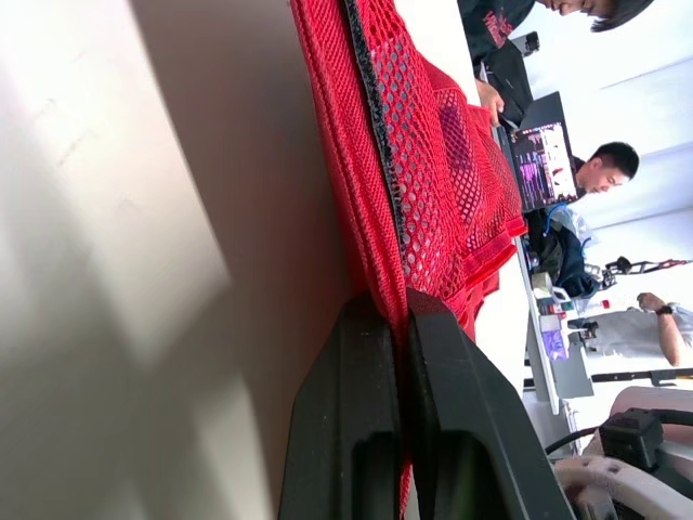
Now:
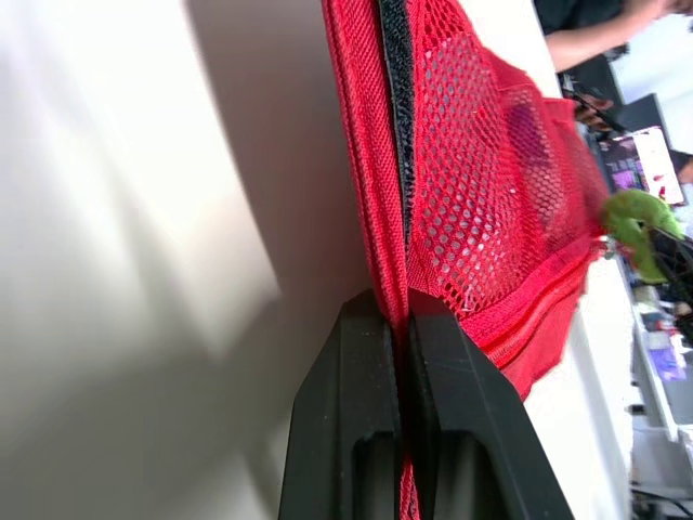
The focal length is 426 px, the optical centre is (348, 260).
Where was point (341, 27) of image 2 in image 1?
moved
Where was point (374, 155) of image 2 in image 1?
moved
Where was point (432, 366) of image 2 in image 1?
on the gripper
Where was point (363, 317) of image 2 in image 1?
on the gripper
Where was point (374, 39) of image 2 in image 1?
moved
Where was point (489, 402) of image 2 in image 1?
on the gripper
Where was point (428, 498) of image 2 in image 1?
on the gripper
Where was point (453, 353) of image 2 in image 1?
on the gripper
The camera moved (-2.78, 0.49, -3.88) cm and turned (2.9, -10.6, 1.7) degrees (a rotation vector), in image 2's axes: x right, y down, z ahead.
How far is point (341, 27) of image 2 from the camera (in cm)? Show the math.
Match in image 1: it moved, so can't triangulate
Depth by eye ≈ 8.2 cm
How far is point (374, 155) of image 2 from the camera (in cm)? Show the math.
Match in image 1: it moved, so can't triangulate
Depth by eye ≈ 8.2 cm
